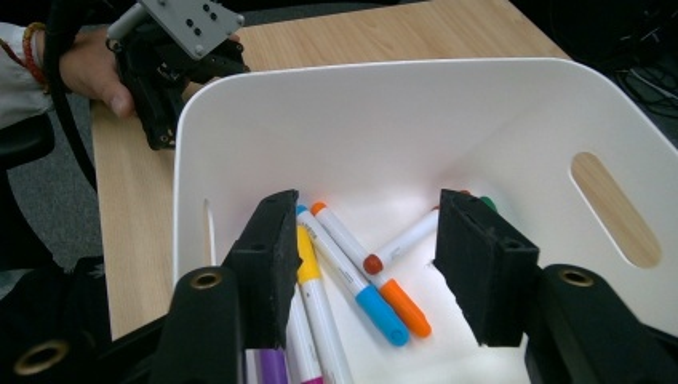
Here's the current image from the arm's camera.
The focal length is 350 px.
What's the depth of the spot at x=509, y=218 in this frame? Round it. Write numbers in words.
thirty-one centimetres
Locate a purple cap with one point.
x=272, y=367
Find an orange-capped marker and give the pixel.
x=406, y=309
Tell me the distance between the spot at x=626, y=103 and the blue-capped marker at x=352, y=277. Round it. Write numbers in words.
twenty-one centimetres
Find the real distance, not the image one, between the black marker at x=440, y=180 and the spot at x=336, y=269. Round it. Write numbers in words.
no black marker in this image
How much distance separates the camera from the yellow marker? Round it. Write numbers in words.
twenty-six centimetres
